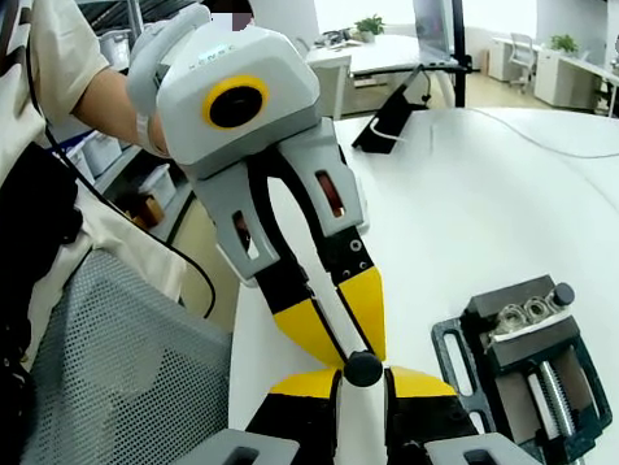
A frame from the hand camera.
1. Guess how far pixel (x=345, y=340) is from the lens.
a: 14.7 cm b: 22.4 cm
b: 22.4 cm
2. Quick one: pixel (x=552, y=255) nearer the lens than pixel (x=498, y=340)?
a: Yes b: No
b: No
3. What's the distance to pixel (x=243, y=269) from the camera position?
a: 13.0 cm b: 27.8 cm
a: 13.0 cm
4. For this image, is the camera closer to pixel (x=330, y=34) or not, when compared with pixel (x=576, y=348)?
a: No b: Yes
a: No
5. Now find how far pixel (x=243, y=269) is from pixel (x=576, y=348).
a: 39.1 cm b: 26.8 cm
b: 26.8 cm
